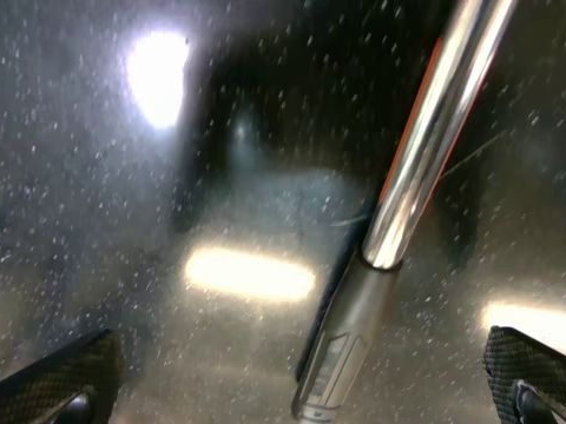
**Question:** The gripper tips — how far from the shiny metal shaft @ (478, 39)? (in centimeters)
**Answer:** It's 7.6 centimeters.

